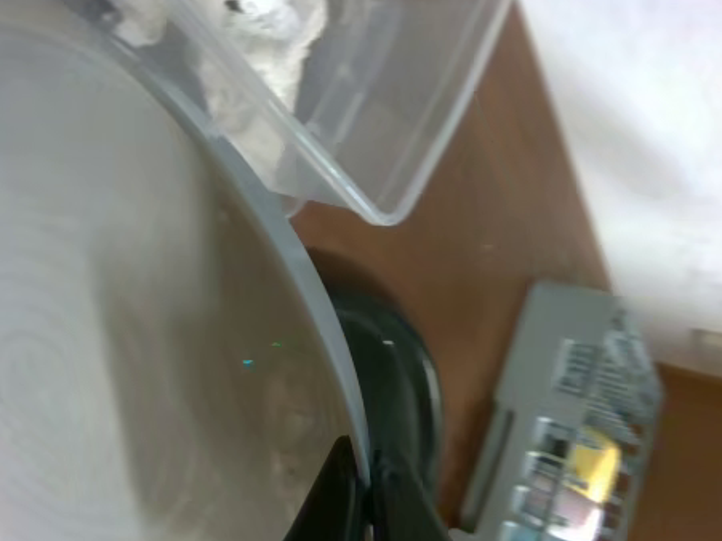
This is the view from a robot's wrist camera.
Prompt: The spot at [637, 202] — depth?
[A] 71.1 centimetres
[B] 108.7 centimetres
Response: A

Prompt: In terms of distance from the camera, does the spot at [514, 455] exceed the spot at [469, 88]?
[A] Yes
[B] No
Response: A

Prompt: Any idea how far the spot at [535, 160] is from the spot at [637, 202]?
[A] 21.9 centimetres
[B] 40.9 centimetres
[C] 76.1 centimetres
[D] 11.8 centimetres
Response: A

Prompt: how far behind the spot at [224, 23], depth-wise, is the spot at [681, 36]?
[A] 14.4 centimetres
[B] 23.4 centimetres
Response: B

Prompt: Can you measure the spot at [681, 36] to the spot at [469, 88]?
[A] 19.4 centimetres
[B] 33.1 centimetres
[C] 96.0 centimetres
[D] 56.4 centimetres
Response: B

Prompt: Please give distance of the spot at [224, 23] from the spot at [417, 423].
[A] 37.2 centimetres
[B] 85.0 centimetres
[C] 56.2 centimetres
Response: A

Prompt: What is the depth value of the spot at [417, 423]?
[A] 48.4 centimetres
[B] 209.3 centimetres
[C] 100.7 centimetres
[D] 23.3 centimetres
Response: A

